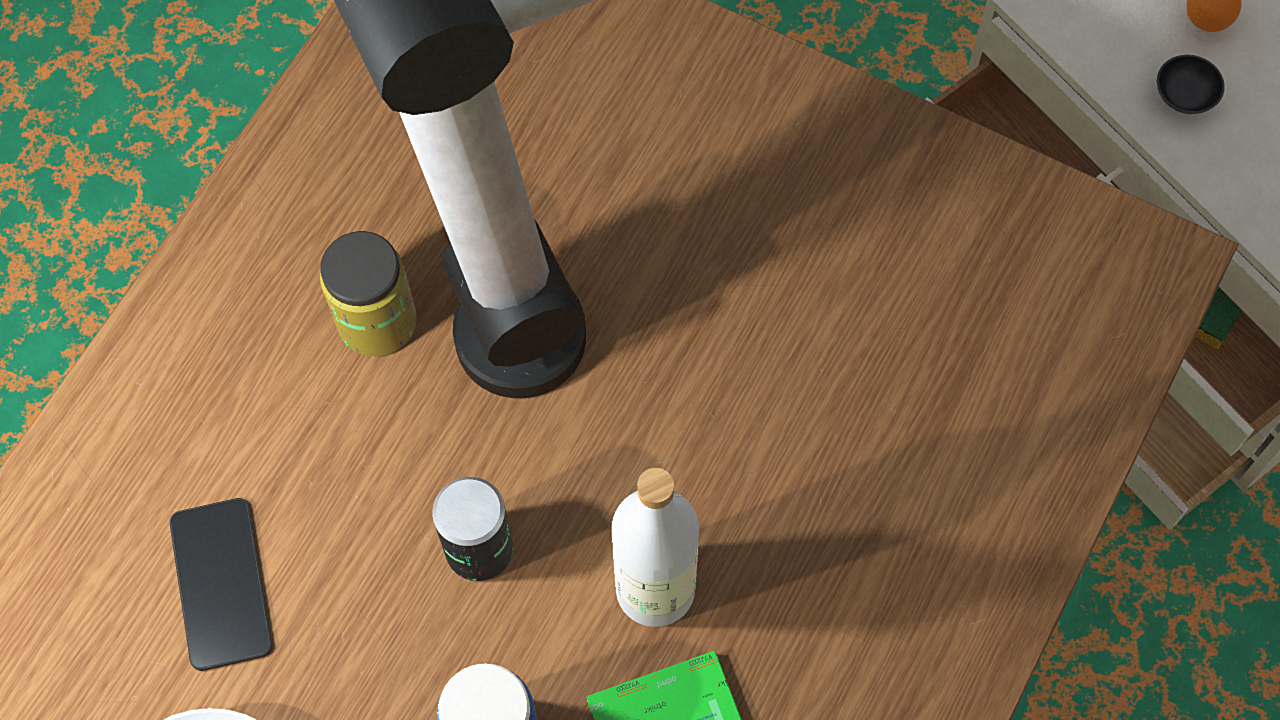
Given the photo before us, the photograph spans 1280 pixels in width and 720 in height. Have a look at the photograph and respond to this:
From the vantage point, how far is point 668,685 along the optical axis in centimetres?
180.2

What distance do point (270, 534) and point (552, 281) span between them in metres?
0.38

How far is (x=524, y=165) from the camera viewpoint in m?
2.03

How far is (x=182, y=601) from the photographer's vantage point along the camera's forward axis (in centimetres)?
184.3

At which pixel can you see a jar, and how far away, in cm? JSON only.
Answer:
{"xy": [368, 293], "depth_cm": 182.9}

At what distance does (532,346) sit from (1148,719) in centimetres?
120.9

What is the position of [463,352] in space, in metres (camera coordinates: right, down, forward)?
(-0.174, -0.007, 1.911)

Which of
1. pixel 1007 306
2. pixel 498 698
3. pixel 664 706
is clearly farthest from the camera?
pixel 1007 306

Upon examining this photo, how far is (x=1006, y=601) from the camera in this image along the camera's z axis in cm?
184.5

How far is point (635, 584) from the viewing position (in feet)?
5.65

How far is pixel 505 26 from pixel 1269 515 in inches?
68.21

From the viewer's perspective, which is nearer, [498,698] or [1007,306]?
[498,698]

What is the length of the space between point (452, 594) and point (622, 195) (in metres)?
0.46

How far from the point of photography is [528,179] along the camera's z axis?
6.645 ft

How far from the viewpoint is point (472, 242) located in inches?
65.10

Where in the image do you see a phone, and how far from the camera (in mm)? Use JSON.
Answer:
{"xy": [220, 584], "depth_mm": 1849}

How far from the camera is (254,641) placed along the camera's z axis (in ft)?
5.99

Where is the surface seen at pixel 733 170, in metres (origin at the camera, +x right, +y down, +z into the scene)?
(0.098, -0.199, 2.028)

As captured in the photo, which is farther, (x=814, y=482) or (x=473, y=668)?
(x=814, y=482)
